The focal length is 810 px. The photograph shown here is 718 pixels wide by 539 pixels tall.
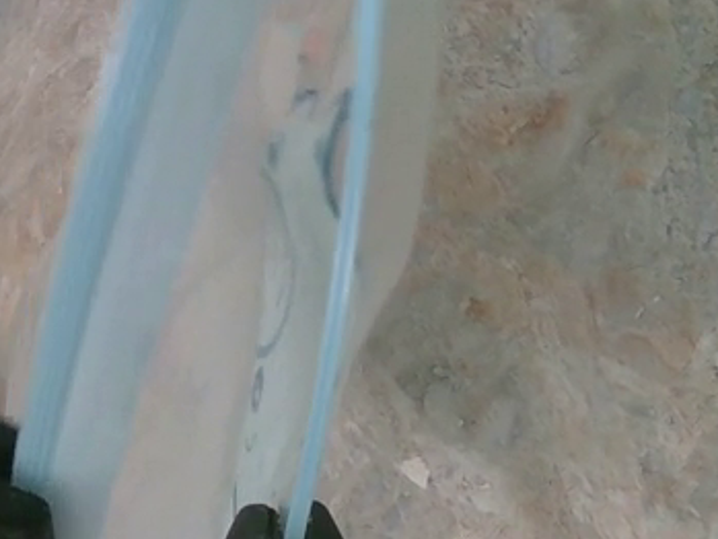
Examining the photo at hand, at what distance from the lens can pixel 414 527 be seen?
260 mm

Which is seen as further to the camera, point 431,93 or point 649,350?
point 431,93

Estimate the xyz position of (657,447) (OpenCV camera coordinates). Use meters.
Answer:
(0.076, 0.046, 0.218)

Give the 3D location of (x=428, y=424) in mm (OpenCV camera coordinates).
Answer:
(22, 49, 262)

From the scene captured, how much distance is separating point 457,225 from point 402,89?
5.1 centimetres

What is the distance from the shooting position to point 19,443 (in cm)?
11.1

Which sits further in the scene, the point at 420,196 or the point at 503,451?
the point at 420,196

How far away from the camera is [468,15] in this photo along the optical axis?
0.271 m

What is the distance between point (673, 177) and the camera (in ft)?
0.733

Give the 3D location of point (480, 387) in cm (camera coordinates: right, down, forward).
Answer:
(3.6, 3.6, 25.2)

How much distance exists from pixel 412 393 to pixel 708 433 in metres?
0.089

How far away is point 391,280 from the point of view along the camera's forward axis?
27.2 centimetres

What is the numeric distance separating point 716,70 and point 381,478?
0.515 feet

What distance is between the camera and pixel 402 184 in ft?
0.901

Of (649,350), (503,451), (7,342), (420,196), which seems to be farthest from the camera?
(7,342)

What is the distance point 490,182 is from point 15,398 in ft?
1.008

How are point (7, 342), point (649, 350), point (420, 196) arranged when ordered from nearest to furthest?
point (649, 350)
point (420, 196)
point (7, 342)

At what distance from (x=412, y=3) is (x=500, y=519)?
171 mm

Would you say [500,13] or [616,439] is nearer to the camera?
[616,439]

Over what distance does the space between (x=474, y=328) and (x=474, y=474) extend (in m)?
0.044

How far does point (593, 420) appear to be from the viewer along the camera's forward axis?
22.9 centimetres

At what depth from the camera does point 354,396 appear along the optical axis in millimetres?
282

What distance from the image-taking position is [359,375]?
28.1cm
